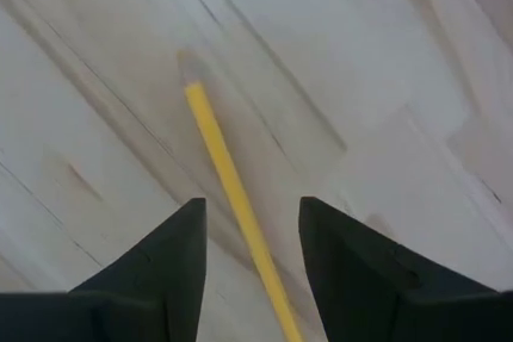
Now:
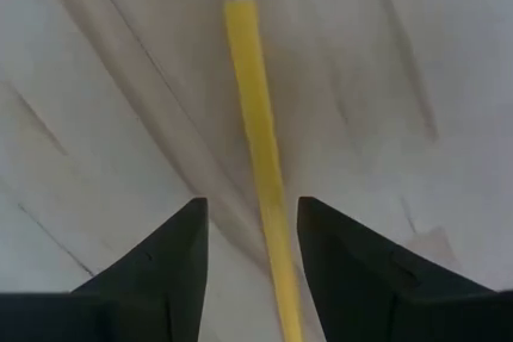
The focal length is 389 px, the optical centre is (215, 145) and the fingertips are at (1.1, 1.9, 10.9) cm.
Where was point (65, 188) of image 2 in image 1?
[104, 226]
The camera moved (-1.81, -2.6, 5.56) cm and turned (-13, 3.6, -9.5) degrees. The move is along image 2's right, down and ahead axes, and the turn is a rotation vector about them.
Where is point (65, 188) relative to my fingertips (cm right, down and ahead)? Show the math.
Match in image 1: (104, 226)
Lens distortion: small
Without the rotation = (104, 226) rotated by (13, -3.6, 9.5) degrees = (74, 116)
Shift in y = 116 − 188 = -72 px
Pixels from centre = 116 − 145 = -29 px
Depth = (focal length × move down − pixels from centre × move ahead) / shift = (389 × (-2.6) − (-29) × 5.56) / (-72) = (-1011.4 − (-161.24)) / (-72) = -850.16 / (-72) = 11.8 cm
Right of the camera = (x − centre x) × depth / focal length = (65 − 215) × 11.8 / 389 = -4.6 cm
Down from the camera = (y − centre y) × depth / focal length = (188 − 145) × 11.8 / 389 = 1.3 cm
Offset = (right, down, depth) − fingertips = (-4.6, 1.3, 11.8) − (1.1, 1.9, 10.9) = (-5.7, -0.6, 0.9) cm
Between the fingers? no
